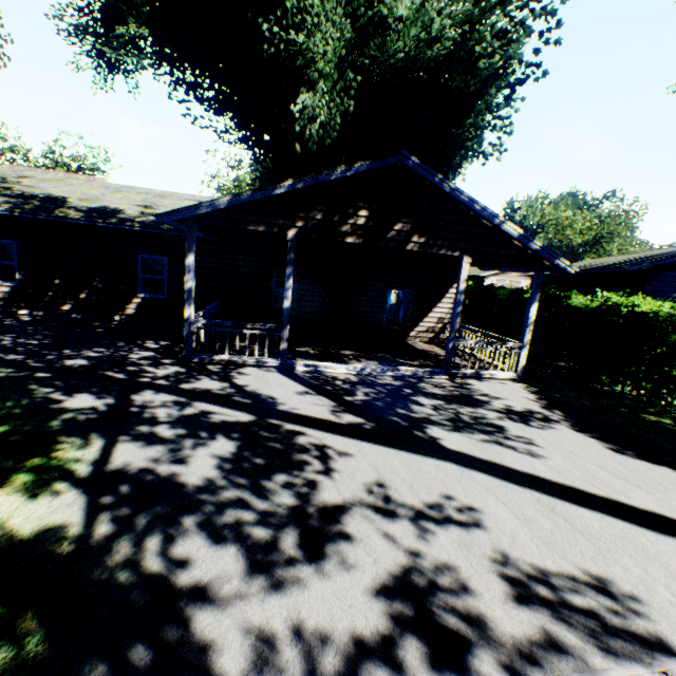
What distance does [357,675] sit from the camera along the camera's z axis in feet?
7.86

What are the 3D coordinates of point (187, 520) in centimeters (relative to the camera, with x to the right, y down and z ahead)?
(-162, 196, 364)

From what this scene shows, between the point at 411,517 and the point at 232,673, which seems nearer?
the point at 232,673

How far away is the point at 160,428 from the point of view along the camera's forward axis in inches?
216

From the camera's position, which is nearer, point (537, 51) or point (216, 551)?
point (216, 551)

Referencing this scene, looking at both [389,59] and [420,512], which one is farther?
[389,59]

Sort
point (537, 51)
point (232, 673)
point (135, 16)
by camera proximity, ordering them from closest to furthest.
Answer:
point (232, 673), point (537, 51), point (135, 16)

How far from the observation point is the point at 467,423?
23.1ft

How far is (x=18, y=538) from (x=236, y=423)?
304cm

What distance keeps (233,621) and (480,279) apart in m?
50.5

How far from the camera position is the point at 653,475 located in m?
5.68

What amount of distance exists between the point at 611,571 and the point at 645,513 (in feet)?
5.59

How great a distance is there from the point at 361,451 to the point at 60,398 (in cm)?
553

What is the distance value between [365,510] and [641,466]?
5.38 m

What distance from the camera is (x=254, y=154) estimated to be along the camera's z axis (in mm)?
27000

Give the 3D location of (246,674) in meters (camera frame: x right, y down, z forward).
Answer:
(-0.63, 2.32, 2.33)

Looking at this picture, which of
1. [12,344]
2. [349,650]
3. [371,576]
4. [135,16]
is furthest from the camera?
[135,16]

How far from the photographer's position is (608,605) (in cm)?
316

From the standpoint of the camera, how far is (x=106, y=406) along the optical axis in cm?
606

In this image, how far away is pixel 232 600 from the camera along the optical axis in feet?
9.29

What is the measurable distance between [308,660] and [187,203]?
1688 cm

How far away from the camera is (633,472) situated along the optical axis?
5.72 meters

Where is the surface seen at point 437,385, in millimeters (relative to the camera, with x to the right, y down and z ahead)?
(2796, 1317, 9469)
